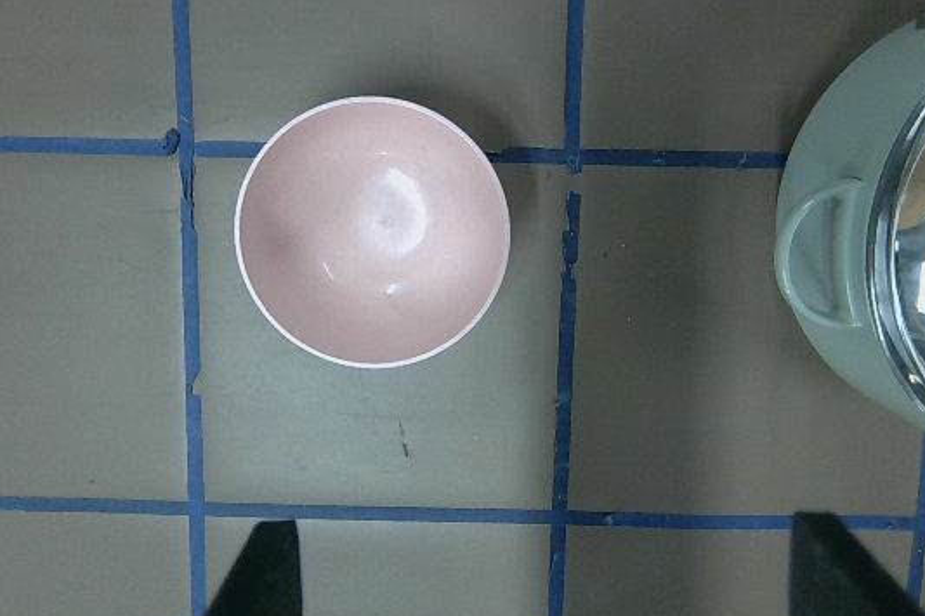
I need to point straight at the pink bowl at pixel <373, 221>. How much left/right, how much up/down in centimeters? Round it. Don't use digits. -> Eight centimetres left; four centimetres up.
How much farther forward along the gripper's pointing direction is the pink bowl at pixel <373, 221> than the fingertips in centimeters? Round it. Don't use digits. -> Thirty-four centimetres.
